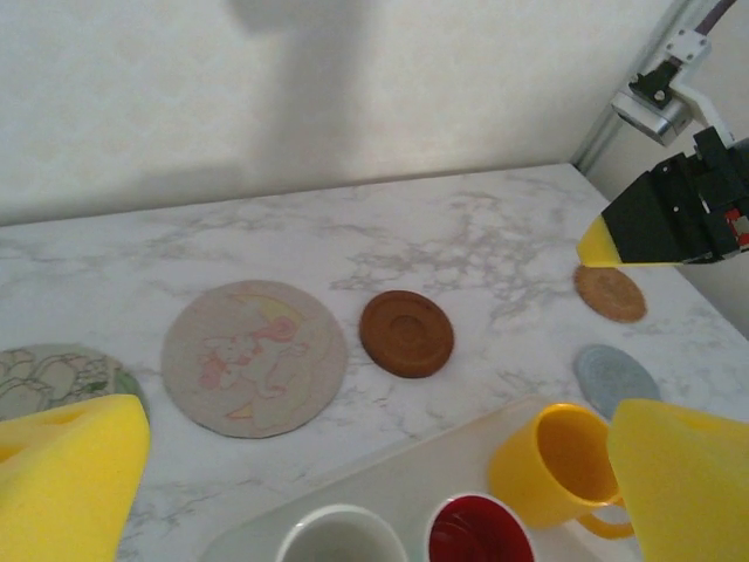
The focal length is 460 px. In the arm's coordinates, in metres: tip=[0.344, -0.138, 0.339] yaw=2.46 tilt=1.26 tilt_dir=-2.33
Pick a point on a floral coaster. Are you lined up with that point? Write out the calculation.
Floral coaster: at (53, 375)
Going straight down, the gripper lands: below the picture
Error right in the picture ~ -0.219 m
Error up in the picture ~ 0.159 m
Picture right, in the arm's axes = (cos(yaw), sin(yaw)) = (cos(2.46), sin(2.46)) = (-0.777, 0.630)
Picture up, in the arm's axes = (-sin(yaw), cos(yaw)) = (-0.630, -0.777)
Move = error right * picture right + error up * picture up = -0.219 * (-0.777, 0.630) + 0.159 * (-0.630, -0.777) = (0.070, -0.262) m
Target = tip + move = (0.344, -0.138) + (0.070, -0.262) = (0.414, -0.400) m
Distance to move = sqrt(0.070**2 + (-0.262)**2) = 0.271 m
Lined up (within 0.02 m)? 0.271 >= 0.02, so no
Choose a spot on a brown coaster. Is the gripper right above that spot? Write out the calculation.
Brown coaster: at (406, 334)
Going straight down, the gripper lands: below the picture
Error right in the picture ~ 0.106 m
Error up in the picture ~ 0.256 m
Picture right, in the arm's axes = (cos(yaw), sin(yaw)) = (cos(2.46), sin(2.46)) = (-0.777, 0.630)
Picture up, in the arm's axes = (-sin(yaw), cos(yaw)) = (-0.630, -0.777)
Move = error right * picture right + error up * picture up = 0.106 * (-0.777, 0.630) + 0.256 * (-0.630, -0.777) = (-0.244, -0.132) m
Target = tip + move = (0.344, -0.138) + (-0.244, -0.132) = (0.100, -0.270) m
Distance to move = sqrt((-0.244)**2 + (-0.132)**2) = 0.277 m
Lined up (within 0.02 m)? 0.277 >= 0.02, so no
